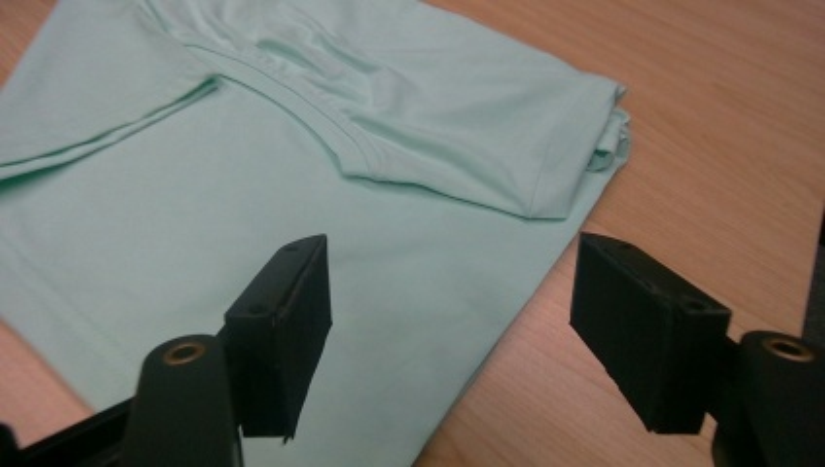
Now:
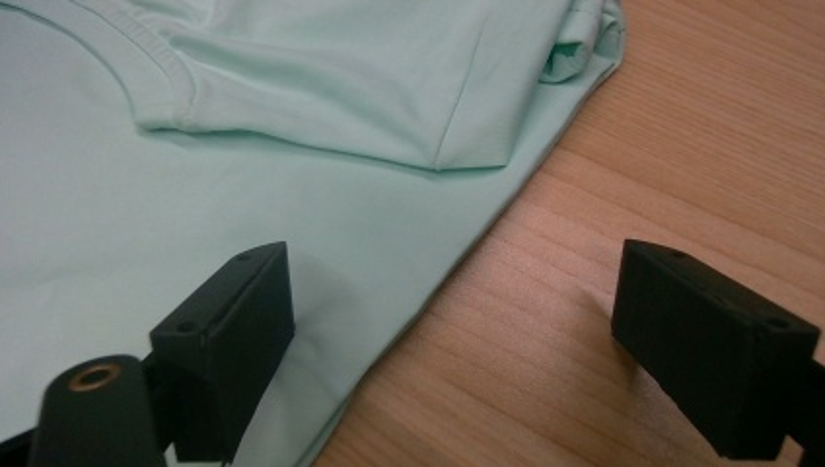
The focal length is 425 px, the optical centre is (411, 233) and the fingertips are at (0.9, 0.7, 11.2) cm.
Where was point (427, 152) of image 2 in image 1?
[523, 207]
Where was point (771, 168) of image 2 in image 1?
[706, 244]
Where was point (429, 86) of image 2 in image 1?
[520, 166]
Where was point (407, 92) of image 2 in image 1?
[508, 169]
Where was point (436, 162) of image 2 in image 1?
[529, 213]
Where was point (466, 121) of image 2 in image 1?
[545, 190]
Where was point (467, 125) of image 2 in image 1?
[546, 192]
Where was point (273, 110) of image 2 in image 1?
[430, 174]
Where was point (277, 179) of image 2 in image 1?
[434, 218]
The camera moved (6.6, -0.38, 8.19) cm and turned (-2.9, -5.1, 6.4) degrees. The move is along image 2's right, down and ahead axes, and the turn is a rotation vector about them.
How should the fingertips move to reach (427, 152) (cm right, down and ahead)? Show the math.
In image 1: (523, 207)
Lens distortion: small
Corrected for the turn = (523, 207) rotated by (2.9, 5.1, -6.4) degrees = (560, 169)
Shift in x = 560 - 427 = 133 px
Pixels from centre = 560 - 411 = 149 px
Depth = (focal length * move right - pixels from centre * move ahead) / shift = (425 * 6.6 - 149 * 8.19) / 133 = (2805 - 1220.31) / 133 = 1584.69 / 133 = 11.9 cm
Right of the camera = (x - centre x) * depth / focal length = (427 - 411) * 11.9 / 425 = 0.4 cm
Down from the camera = (y - centre y) * depth / focal length = (152 - 233) * 11.9 / 425 = -2.3 cm
From the fingertips = (right, down, depth) - fingertips = (0.4, -2.3, 11.9) - (0.9, 0.7, 11.2) = (-0.5, -3.0, 0.7) cm
Between the fingers? no
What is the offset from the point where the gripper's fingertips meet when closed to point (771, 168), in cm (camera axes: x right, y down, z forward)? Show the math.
In image 1: (706, 244)
Lens distortion: small, but the parallax is too slight for a reliable depth
Depth by eye ≈ 12.5 cm
Right of the camera = (x - centre x) * depth / focal length = (771 - 411) * 12.5 / 425 = 10.6 cm
Down from the camera = (y - centre y) * depth / focal length = (168 - 233) * 12.5 / 425 = -1.9 cm
From the fingertips = (right, down, depth) - fingertips = (10.6, -1.9, 12.5) - (0.9, 0.7, 11.2) = (9.7, -2.6, 1.3) cm
Between the fingers? no
